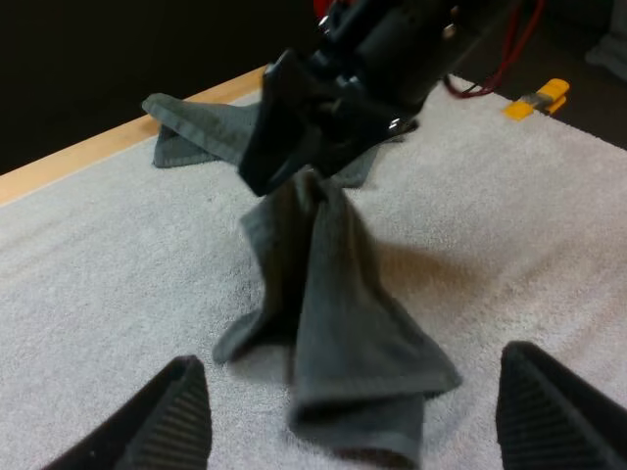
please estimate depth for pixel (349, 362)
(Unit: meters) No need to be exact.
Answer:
0.47
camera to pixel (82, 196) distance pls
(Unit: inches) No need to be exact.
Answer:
25
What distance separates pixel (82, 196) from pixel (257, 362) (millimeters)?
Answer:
299
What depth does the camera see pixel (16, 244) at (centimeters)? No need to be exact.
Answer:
59
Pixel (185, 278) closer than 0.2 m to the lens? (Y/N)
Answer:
N
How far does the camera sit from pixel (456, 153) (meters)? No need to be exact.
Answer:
0.69
